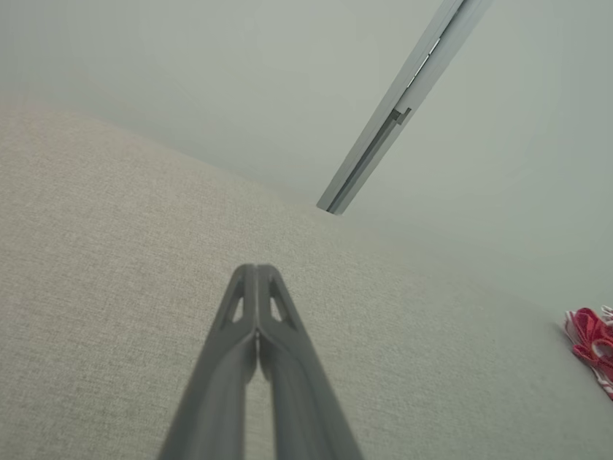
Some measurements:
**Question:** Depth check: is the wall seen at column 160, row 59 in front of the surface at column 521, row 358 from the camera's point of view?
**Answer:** no

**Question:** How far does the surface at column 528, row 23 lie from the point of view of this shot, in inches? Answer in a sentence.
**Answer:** Measured from the camera, the surface at column 528, row 23 is 25.6 inches away.

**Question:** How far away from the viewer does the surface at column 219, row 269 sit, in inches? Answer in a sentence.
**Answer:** Seen from the camera, the surface at column 219, row 269 lies at a depth of 10.6 inches.

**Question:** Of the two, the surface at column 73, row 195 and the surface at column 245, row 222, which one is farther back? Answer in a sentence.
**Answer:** Of the surface at column 73, row 195 and the surface at column 245, row 222, the more distant from the viewpoint is the surface at column 245, row 222.

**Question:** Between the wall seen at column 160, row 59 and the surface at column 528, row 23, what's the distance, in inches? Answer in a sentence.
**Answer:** Measured in 3D, the distance from the wall seen at column 160, row 59 to the surface at column 528, row 23 is 25.2 inches.

